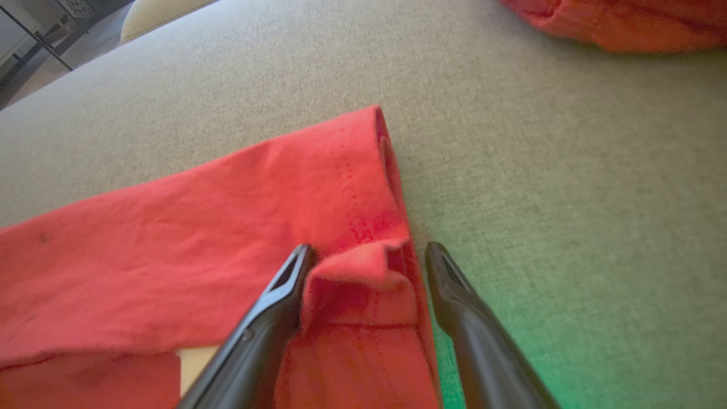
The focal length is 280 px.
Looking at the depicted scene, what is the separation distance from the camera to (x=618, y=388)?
0.077 meters

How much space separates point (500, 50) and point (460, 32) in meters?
0.026

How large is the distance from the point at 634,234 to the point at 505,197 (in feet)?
0.136

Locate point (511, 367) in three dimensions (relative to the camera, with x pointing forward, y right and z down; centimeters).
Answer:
(6.1, 3.2, 3.1)

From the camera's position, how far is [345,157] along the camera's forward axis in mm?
102

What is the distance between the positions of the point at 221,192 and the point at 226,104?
0.076 m

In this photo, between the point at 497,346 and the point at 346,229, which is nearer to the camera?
the point at 497,346

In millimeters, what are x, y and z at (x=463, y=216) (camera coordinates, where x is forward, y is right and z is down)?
(106, 37, -4)

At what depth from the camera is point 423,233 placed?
4.19 inches

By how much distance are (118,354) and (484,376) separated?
122 millimetres

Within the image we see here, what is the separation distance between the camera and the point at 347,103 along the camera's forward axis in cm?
13.9

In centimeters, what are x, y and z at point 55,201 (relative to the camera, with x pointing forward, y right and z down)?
(16.4, -18.9, -1.6)

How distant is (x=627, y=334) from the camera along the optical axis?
0.266 feet

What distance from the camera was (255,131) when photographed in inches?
5.75

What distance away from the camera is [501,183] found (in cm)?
10.7

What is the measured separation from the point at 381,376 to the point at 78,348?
0.107 metres

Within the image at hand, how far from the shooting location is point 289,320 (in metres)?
0.081

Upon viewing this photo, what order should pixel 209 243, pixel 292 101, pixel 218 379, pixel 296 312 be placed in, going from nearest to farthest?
pixel 218 379 → pixel 296 312 → pixel 209 243 → pixel 292 101

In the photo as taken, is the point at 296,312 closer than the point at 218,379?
No

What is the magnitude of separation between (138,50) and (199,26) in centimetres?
7.0

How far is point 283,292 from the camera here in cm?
8.4

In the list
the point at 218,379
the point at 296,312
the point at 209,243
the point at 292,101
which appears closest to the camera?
the point at 218,379

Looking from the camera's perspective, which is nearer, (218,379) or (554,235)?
(218,379)
